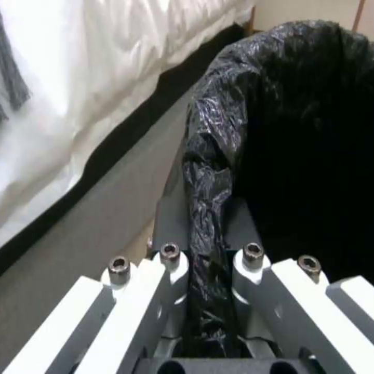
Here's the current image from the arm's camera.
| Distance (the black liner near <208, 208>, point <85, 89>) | 12.0 in. |
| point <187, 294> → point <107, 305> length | 1.1 in. |
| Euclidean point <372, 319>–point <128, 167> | 21.8 in. |
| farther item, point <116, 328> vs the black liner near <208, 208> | The black liner near <208, 208>. |
